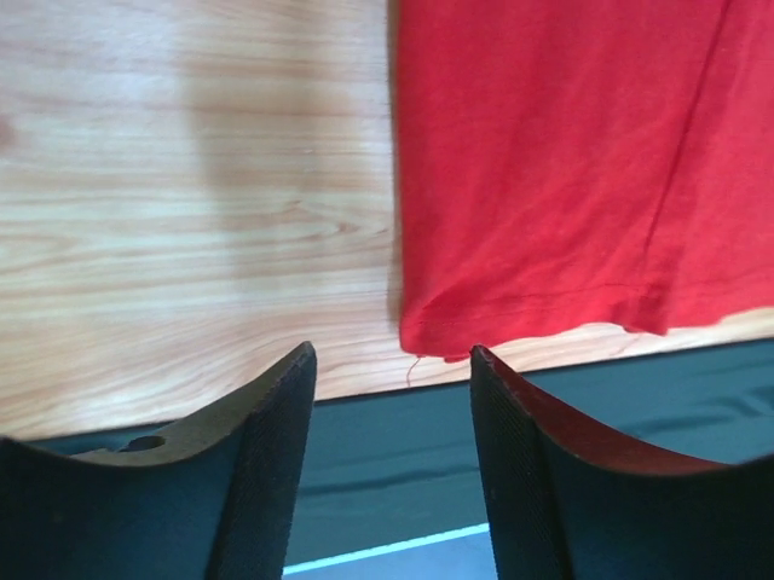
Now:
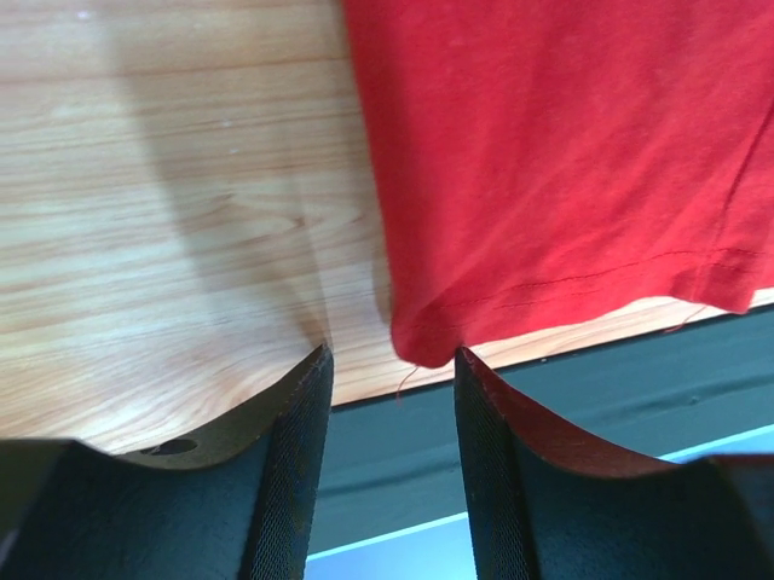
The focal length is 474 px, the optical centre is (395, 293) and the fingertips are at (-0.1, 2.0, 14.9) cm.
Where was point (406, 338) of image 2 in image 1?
[412, 332]
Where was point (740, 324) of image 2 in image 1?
[668, 364]
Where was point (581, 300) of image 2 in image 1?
[543, 315]
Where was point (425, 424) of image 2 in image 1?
[412, 427]
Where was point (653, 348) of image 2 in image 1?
[602, 377]
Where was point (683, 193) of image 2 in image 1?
[615, 237]
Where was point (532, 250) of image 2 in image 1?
[507, 270]
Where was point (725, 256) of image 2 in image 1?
[648, 290]
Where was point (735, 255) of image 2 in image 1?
[655, 289]
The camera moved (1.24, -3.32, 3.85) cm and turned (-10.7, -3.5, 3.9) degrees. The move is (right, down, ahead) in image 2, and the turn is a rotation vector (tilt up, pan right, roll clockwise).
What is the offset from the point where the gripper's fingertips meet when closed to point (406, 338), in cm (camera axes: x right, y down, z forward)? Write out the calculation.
In image 1: (412, 332)
Lens distortion: small
Without the rotation = (412, 332) rotated by (10.7, 3.5, -3.9) degrees = (441, 241)
Shift in y = 241 - 338 = -97 px
Pixels from centre = 241 - 293 = -52 px
Depth = (focal length * move down - pixels from centre * move ahead) / shift = (474 * (-3.32) - (-52) * 3.85) / (-97) = (-1573.68 - (-200.2)) / (-97) = -1373.48 / (-97) = 14.2 cm
Right of the camera = (x - centre x) * depth / focal length = (406 - 395) * 14.2 / 474 = 0.3 cm
Down from the camera = (y - centre y) * depth / focal length = (338 - 293) * 14.2 / 474 = 1.3 cm
Offset = (right, down, depth) - fingertips = (0.3, 1.3, 14.2) - (-0.1, 2.0, 14.9) = (0.4, -0.7, -0.7) cm
Is that point where the fingertips would close? maybe
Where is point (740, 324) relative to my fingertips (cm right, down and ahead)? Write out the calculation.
In image 1: (668, 364)
Lens distortion: small
Without the rotation = (668, 364) rotated by (10.7, 3.5, -3.9) degrees = (707, 256)
Shift in y = 256 - 324 = -68 px
Pixels from centre = 256 - 293 = -37 px
Depth = (focal length * move down - pixels from centre * move ahead) / shift = (474 * (-3.32) - (-37) * 3.85) / (-68) = (-1573.68 - (-142.45)) / (-68) = -1431.23 / (-68) = 21.0 cm
Right of the camera: about 15.6 cm
Down from the camera: about 1.4 cm
Offset = (right, down, depth) - fingertips = (15.6, 1.4, 21.0) - (-0.1, 2.0, 14.9) = (15.7, -0.6, 6.1) cm
Is that point where the fingertips would close? no
